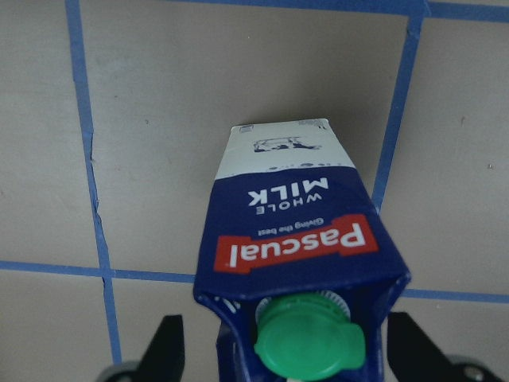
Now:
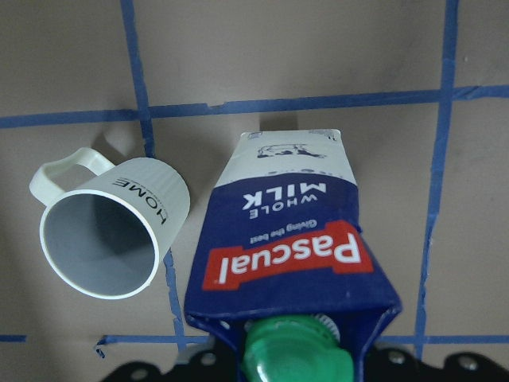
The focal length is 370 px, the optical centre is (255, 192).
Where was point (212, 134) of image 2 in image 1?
out of view
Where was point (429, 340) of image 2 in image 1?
[118, 274]
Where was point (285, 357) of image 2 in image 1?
moved
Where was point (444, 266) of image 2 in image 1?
[113, 194]
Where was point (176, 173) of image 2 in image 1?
out of view
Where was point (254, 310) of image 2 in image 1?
moved
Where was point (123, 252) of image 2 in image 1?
out of view
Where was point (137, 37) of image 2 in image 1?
out of view
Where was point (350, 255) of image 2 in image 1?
moved
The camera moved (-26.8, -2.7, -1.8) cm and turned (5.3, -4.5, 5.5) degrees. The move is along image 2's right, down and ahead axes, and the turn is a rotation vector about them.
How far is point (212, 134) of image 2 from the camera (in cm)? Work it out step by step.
Same point in image 1: out of view, so can't triangulate
Estimated depth: about 31.3 cm
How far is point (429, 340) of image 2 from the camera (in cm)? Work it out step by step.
Same point in image 1: (118, 274)
Lens distortion: small
With the camera's turn undone = (118, 274) rotated by (-5.3, 4.5, -5.5) degrees = (157, 320)
Disparity in x = 157 - 429 = -272 px
Pixels from centre = 157 - 255 = -98 px
Depth = (focal length * move right - pixels from centre * move ahead) / disparity = (370 * (-26.8) - (-98) * (-1.8)) / (-272) = (-9916 - 176.4) / (-272) = -10092.4 / (-272) = 37.1 cm
